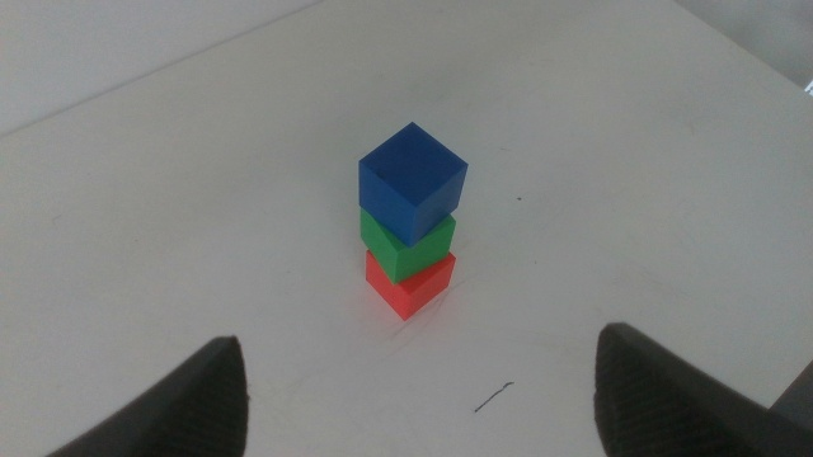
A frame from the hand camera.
side shift to align with the blue cube ... 0.1 cm left
axial distance tip to the blue cube ... 24.1 cm
